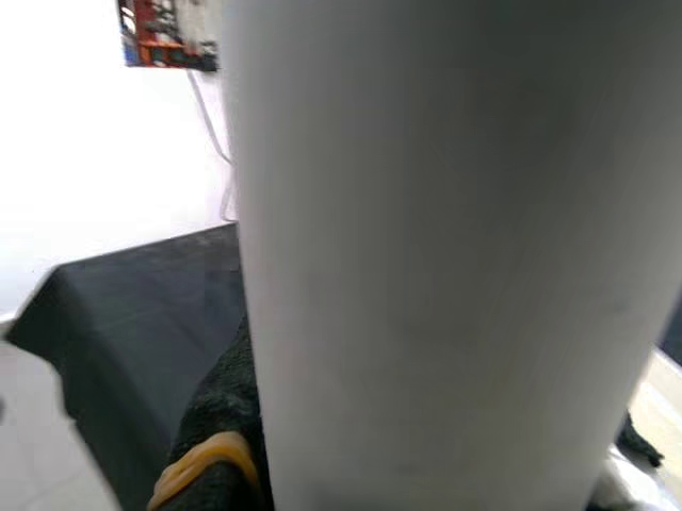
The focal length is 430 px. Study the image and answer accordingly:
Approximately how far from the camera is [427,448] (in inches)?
2.16

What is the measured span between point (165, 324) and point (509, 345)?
1.450 ft

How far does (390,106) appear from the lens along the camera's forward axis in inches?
1.59

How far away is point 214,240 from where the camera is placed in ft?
2.07

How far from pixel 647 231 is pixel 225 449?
2.40 inches

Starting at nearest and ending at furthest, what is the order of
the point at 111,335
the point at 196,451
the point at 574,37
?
1. the point at 574,37
2. the point at 196,451
3. the point at 111,335

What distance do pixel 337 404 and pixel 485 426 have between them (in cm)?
1.9

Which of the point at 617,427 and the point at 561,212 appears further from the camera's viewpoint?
the point at 617,427

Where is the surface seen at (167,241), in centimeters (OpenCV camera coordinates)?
(-24.6, -1.4, 60.6)

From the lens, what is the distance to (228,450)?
6.3 centimetres

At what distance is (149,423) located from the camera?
32.7 centimetres

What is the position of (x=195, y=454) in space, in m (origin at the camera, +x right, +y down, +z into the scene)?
(-0.021, 0.029, 0.062)

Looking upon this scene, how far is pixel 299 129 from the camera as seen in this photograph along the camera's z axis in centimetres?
4.4

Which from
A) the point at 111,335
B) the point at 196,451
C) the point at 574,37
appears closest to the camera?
the point at 574,37

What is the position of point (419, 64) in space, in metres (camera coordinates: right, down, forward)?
(0.007, -0.017, 0.039)

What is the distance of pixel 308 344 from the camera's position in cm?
5.4

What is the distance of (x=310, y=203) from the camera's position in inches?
1.84

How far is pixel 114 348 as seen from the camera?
39.5 centimetres

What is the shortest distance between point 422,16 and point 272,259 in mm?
31

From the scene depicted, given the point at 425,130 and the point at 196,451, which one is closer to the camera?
the point at 425,130

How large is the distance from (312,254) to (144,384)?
0.37 metres
